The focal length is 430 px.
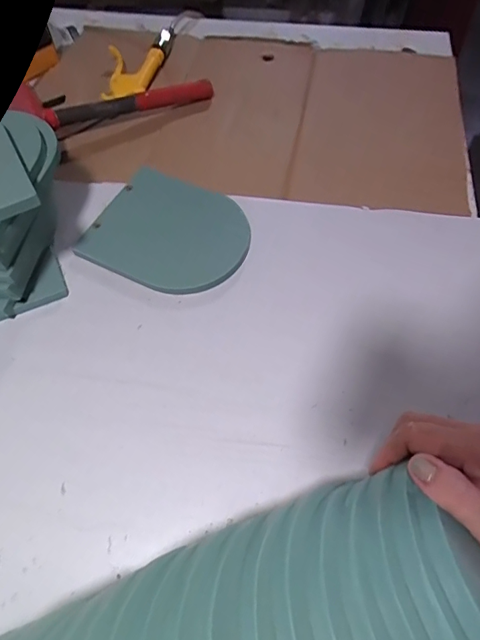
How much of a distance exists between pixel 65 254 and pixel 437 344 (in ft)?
1.357

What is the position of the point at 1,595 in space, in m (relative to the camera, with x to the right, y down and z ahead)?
(-0.177, 0.205, 0.319)

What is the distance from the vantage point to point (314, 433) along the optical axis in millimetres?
380

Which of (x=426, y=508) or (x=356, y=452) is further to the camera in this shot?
(x=356, y=452)

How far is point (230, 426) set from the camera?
1.259 feet

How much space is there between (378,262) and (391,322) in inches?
3.08

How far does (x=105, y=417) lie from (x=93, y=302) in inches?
5.11

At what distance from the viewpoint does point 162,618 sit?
208mm

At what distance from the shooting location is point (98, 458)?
36.9 centimetres

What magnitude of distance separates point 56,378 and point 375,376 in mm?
303

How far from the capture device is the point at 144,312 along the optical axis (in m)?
0.444

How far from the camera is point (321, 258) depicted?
18.78 inches

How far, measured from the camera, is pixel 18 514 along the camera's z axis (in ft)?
1.142

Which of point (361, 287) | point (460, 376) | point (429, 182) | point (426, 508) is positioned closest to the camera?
point (426, 508)

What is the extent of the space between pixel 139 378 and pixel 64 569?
0.162 metres

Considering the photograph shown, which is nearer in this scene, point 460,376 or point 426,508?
point 426,508

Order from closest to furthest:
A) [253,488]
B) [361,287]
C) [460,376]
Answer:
[253,488]
[460,376]
[361,287]

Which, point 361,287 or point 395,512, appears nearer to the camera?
point 395,512

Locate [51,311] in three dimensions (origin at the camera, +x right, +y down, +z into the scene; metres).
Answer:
(-0.198, -0.009, 0.450)

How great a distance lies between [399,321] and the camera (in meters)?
0.451

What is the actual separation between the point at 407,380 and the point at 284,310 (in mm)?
137

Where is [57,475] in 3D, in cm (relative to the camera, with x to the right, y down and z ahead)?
(-15.3, 13.1, 36.1)

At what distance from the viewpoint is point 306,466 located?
36.2cm
